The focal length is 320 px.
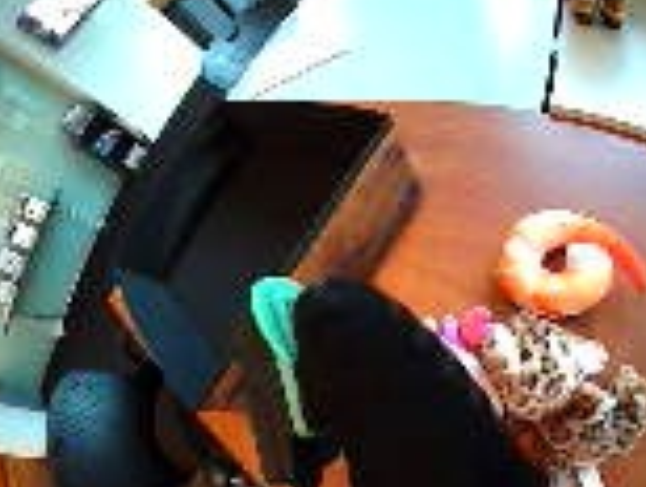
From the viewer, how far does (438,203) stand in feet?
1.31

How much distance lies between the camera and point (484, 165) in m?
0.39

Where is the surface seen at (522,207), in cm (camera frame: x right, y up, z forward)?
(23.1, 4.9, 34.1)

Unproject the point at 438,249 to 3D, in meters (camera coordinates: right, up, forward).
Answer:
(0.138, -0.005, 0.373)

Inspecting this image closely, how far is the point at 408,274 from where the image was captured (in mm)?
378

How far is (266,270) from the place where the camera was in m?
0.48

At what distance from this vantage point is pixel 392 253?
401 mm

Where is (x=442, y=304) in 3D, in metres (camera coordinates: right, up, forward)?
(0.135, -0.065, 0.342)

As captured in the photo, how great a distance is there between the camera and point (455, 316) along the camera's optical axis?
1.074 ft

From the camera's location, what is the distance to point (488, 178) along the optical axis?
1.240 feet

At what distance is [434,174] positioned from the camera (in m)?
0.42

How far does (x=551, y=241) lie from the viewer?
28.4 cm
